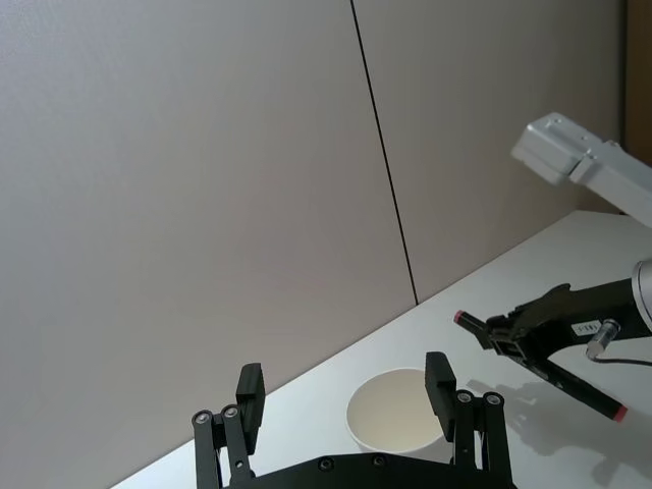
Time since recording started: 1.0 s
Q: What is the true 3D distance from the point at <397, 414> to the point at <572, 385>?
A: 0.139 m
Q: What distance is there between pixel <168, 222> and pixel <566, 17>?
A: 0.728 m
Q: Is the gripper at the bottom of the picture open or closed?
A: It's open.
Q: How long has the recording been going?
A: 1.0 s
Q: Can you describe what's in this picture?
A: A black gripper reaches toward a white, round, open container on a white table beside a plain light-coloured wall, with another robot arm with a black gripper on the right.
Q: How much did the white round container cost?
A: I can't tell its price from the photo.
